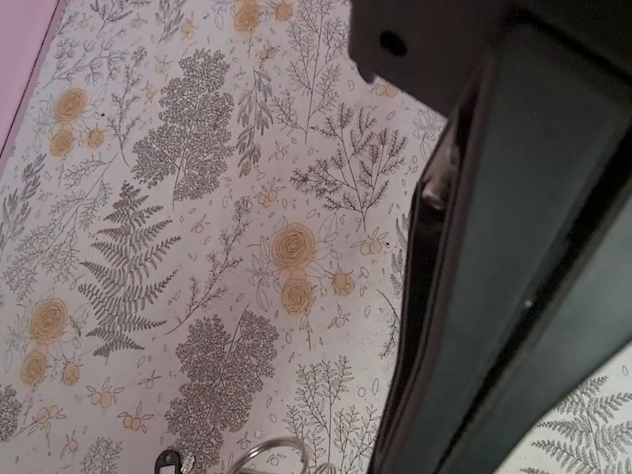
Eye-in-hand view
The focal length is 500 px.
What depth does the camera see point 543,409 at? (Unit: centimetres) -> 6.9 centimetres
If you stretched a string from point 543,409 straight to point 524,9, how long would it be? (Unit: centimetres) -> 5.4 centimetres
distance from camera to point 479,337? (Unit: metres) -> 0.070 metres
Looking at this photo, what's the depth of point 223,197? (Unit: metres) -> 0.472 metres
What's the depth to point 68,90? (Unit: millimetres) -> 588 millimetres
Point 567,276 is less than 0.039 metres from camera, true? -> No
